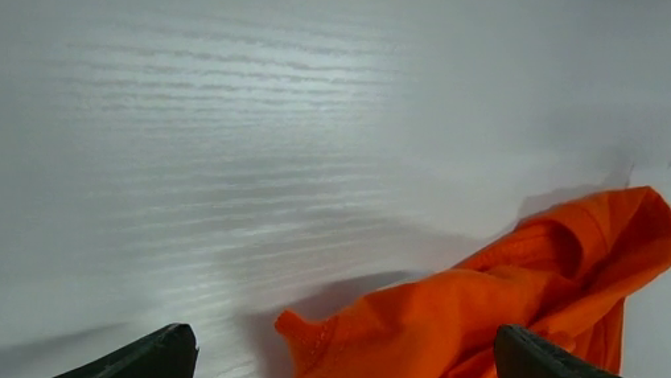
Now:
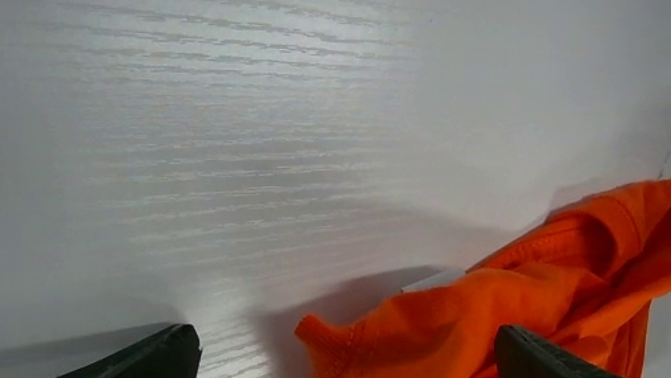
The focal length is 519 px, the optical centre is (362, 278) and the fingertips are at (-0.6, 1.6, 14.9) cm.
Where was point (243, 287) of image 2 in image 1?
[227, 290]
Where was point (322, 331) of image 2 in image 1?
[299, 324]
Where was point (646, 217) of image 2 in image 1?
[611, 223]
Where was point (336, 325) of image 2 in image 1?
[312, 319]
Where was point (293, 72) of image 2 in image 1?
[270, 97]
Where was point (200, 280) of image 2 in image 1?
[185, 283]
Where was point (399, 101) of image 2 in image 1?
[369, 120]
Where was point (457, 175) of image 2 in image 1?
[427, 186]
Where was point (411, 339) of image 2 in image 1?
[384, 333]
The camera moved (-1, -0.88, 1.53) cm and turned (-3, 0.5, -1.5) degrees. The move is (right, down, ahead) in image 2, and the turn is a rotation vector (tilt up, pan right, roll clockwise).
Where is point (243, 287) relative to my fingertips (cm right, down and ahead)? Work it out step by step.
Same point in image 1: (227, 290)
Lens distortion: small
Without the rotation = (227, 290) rotated by (3, -0.5, 1.5) degrees = (222, 259)
Disparity in y = 259 − 287 = -28 px
Pixels from centre = 259 − 278 = -19 px
Depth = (focal length × move down − pixels from centre × move ahead) / disparity = (519 × (-0.88) − (-19) × 1.53) / (-28) = (-456.72 − (-29.07)) / (-28) = -427.65 / (-28) = 15.3 cm
Right of the camera = (x − centre x) × depth / focal length = (243 − 362) × 15.3 / 519 = -3.5 cm
Down from the camera = (y − centre y) × depth / focal length = (287 − 278) × 15.3 / 519 = 0.3 cm
Offset = (right, down, depth) − fingertips = (-3.5, 0.3, 15.3) − (-0.6, 1.6, 14.9) = (-2.9, -1.3, 0.4) cm
If I closed now, would that point be between the fingertips? maybe
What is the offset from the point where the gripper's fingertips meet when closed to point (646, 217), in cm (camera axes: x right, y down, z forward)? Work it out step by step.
Same point in image 1: (611, 223)
Lens distortion: small
Without the rotation = (611, 223) rotated by (3, -0.5, 1.5) degrees = (609, 202)
Disparity in x = 609 − 646 = -37 px
Pixels from centre = 609 − 362 = 247 px
Depth = (focal length × move right − pixels from centre × move ahead) / disparity = (519 × (-1) − 247 × 1.53) / (-37) = (-519 − 377.91) / (-37) = -896.91 / (-37) = 24.2 cm
Right of the camera ≈ 13.4 cm
Down from the camera ≈ -2.9 cm
Offset = (right, down, depth) − fingertips = (13.4, -2.9, 24.2) − (-0.6, 1.6, 14.9) = (14.0, -4.5, 9.3) cm
If I closed now, would that point be between the fingertips? no
